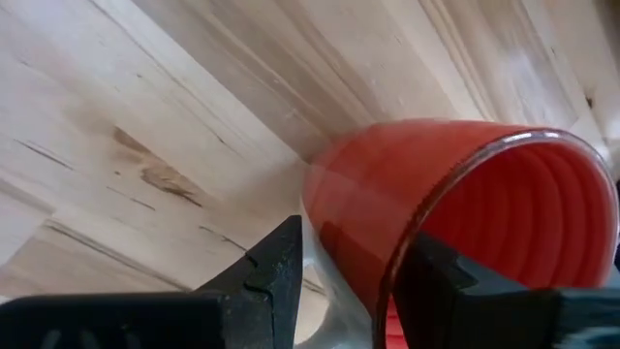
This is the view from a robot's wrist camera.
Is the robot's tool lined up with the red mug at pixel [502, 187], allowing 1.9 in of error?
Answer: no
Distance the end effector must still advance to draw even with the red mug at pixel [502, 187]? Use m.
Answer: 0.031 m more.
